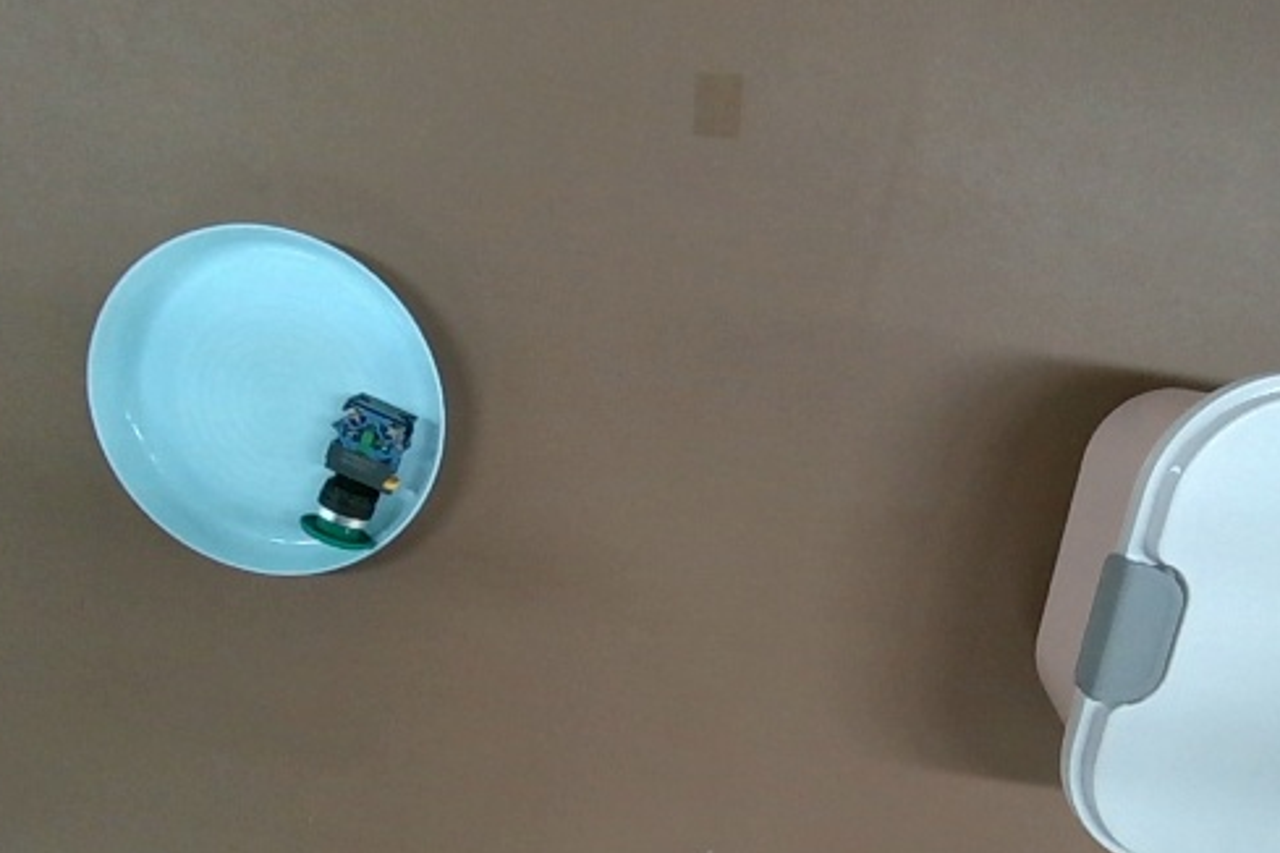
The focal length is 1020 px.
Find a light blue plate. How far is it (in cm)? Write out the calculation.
Pixel: (234, 341)
Endpoints: (90, 400), (441, 400)
Size in the image = 441 - 90 = 351 px
True size ≈ 17.8 cm
Depth = focal length · true size / size in the image = 1020 · 17.8 / 351 = 51.7 cm
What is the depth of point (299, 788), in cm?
61.8
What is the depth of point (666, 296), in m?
0.532
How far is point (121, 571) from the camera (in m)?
0.570
